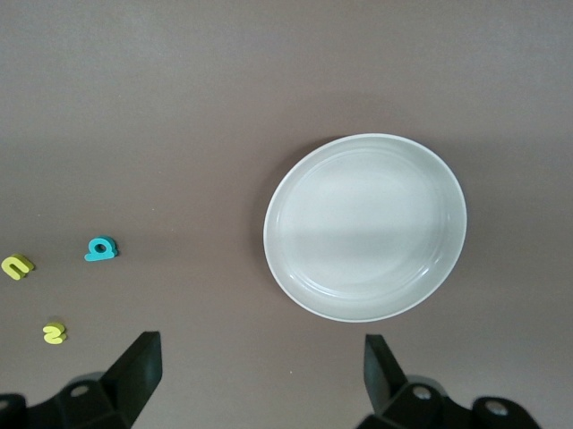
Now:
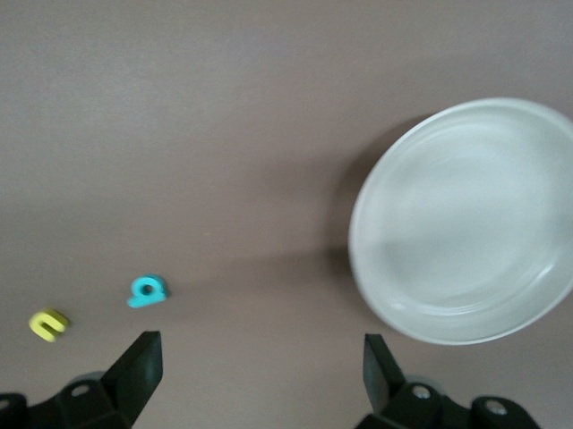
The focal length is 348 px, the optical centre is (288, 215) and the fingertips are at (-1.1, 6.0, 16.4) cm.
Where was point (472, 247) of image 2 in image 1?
[367, 247]
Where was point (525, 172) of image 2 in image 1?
[416, 191]
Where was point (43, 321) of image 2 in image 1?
[12, 263]
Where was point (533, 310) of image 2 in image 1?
[411, 300]
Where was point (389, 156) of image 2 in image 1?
[298, 167]
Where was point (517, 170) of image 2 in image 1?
[409, 189]
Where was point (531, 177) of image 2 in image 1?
[420, 196]
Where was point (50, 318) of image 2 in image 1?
[18, 261]
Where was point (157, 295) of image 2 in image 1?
[109, 253]
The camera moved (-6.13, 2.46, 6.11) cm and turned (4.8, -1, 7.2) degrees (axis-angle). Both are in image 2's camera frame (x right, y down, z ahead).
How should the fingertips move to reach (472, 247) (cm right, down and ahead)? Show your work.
Match in image 1: (367, 247)
Lens distortion: small
Without the rotation = (367, 247) rotated by (-4.8, 1, -7.2) degrees = (380, 266)
Parallax in x = 380 - 472 = -92 px
Pixels from centre = 380 - 288 = 92 px
Depth = (focal length × move right - pixels from centre × move ahead) / parallax = (348 × (-6.13) - 92 × 6.11) / (-92) = (-2133.24 - 562.12) / (-92) = -2695.36 / (-92) = 29.3 cm
Right of the camera ≈ 15.7 cm
Down from the camera ≈ 2.7 cm
From the fingertips = (right, down, depth) - fingertips = (15.7, 2.7, 29.3) - (-1.1, 6.0, 16.4) = (16.8, -3.3, 12.9) cm
Between the fingers? no
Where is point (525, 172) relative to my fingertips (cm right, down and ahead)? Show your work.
Match in image 1: (416, 191)
Lens distortion: small
Without the rotation = (416, 191) rotated by (-4.8, 1, -7.2) degrees = (420, 204)
Parallax in x = 420 - 525 = -105 px
Pixels from centre = 420 - 288 = 132 px
Depth = (focal length × move right - pixels from centre × move ahead) / parallax = (348 × (-6.13) - 132 × 6.11) / (-105) = (-2133.24 - 806.52) / (-105) = -2939.76 / (-105) = 28.0 cm
Right of the camera ≈ 19.3 cm
Down from the camera ≈ -3.6 cm
From the fingertips = (right, down, depth) - fingertips = (19.3, -3.6, 28.0) - (-1.1, 6.0, 16.4) = (20.4, -9.6, 11.6) cm
Between the fingers? no
